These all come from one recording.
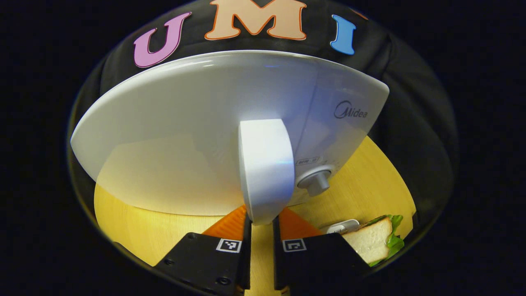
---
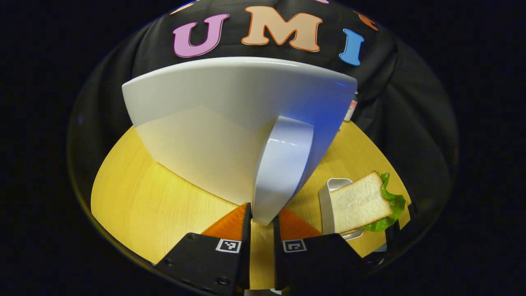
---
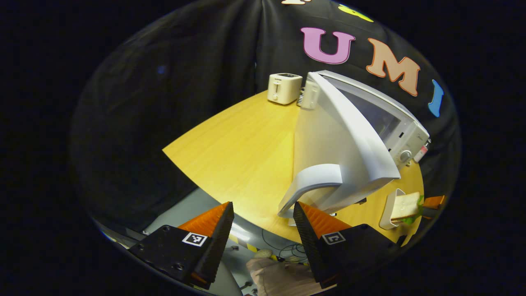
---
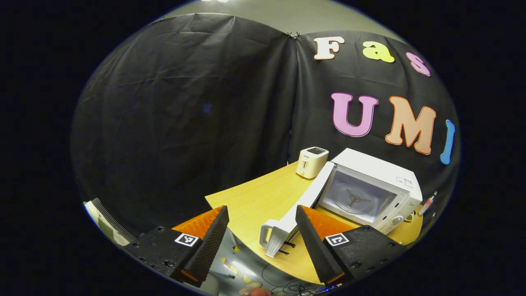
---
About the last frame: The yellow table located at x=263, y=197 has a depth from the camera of 55 cm.
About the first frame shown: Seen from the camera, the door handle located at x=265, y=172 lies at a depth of 5 cm.
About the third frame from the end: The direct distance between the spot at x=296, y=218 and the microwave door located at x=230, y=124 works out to 11 cm.
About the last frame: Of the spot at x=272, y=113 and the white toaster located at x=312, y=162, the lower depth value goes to the white toaster located at x=312, y=162.
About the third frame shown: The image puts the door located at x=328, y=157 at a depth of 14 cm.
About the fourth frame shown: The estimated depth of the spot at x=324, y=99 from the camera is 78 cm.
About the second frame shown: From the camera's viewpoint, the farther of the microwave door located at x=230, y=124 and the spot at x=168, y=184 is the spot at x=168, y=184.
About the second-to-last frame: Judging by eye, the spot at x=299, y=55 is 57 cm from the camera.
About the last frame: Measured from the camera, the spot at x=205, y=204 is 76 cm away.
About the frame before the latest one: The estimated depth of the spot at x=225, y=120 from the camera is 49 cm.
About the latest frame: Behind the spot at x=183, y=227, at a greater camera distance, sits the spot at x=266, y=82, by 67 cm.
